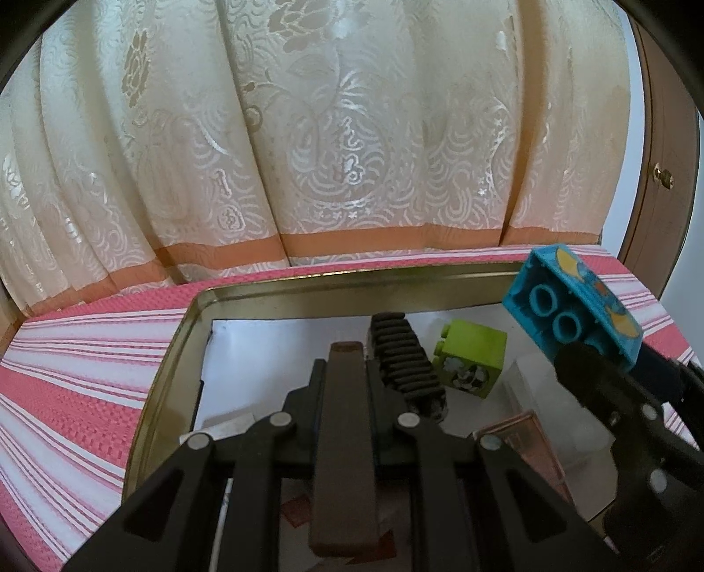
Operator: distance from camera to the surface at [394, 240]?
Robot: 11.3 inches
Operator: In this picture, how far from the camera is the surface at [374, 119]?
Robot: 7.7 inches
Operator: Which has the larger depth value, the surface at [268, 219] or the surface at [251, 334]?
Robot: the surface at [268, 219]
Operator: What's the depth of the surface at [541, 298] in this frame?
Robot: 3.6 inches
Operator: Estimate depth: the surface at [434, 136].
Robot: 8.9 inches
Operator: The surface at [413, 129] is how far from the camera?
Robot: 8.0 inches
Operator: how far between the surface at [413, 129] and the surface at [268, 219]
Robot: 6.5 inches
